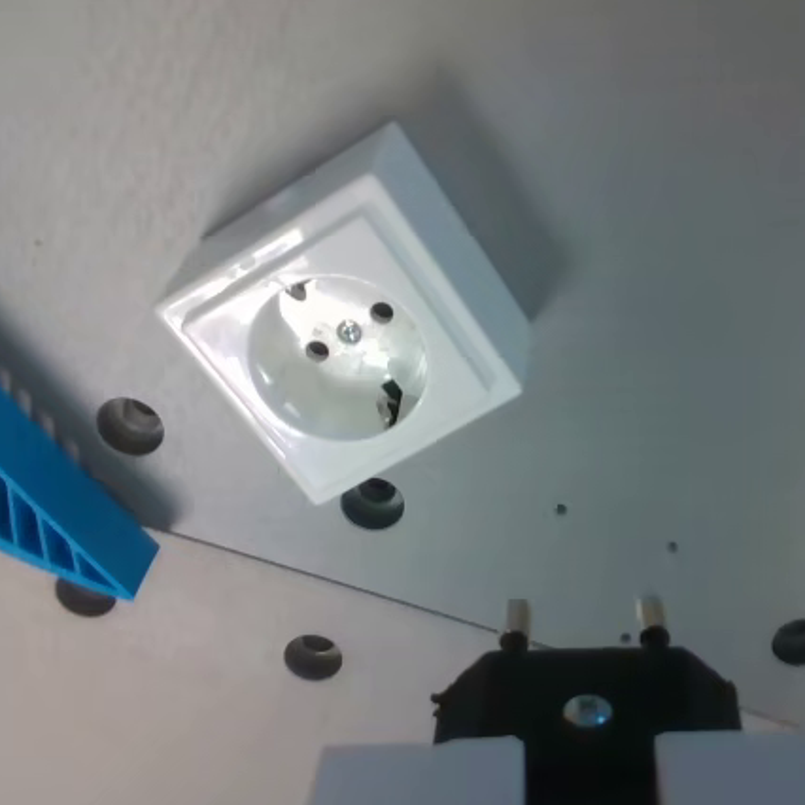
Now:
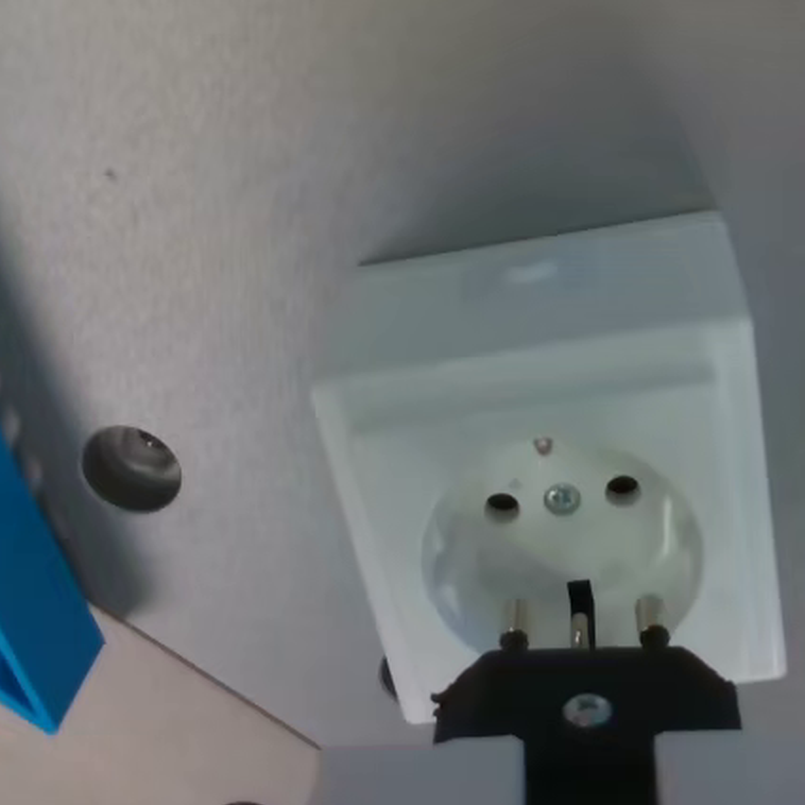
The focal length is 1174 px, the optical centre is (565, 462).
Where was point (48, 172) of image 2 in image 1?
[3, 255]
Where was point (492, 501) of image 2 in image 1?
[314, 350]
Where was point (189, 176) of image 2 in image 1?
[81, 224]
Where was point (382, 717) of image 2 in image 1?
[358, 544]
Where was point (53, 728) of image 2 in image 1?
[131, 596]
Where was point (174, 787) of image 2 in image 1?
[251, 640]
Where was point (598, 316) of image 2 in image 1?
[305, 207]
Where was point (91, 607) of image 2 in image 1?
[144, 528]
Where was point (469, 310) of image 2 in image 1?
[245, 235]
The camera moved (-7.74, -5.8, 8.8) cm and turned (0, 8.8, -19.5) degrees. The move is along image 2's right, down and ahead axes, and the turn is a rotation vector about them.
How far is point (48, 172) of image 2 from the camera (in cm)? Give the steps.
In image 1: (3, 255)
Lens distortion: small
With the camera's turn undone = (3, 255) rotated by (0, -8.8, 19.5) degrees = (-120, 14)
Shift in x = -120 − 48 = -168 px
Pixels from centre = -120 − 565 = -685 px
Depth = (focal length × move right − pixels from centre × move ahead) ÷ shift = (1174 × (-7.74) − (-685) × 8.8) ÷ (-168) = (-9086.76 − (-6028)) ÷ (-168) = -3058.76 ÷ (-168) = 18.2 cm
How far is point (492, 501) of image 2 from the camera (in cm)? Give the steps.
In image 1: (314, 350)
Lens distortion: small
With the camera's turn undone = (314, 350) rotated by (0, -8.8, 19.5) degrees = (176, 233)
Shift in x = 176 − 492 = -316 px
Pixels from centre = 176 − 565 = -389 px
Depth = (focal length × move right − pixels from centre × move ahead) ÷ shift = (1174 × (-7.74) − (-389) × 8.8) ÷ (-316) = (-9086.76 − (-3423.2)) ÷ (-316) = -5663.56 ÷ (-316) = 17.9 cm
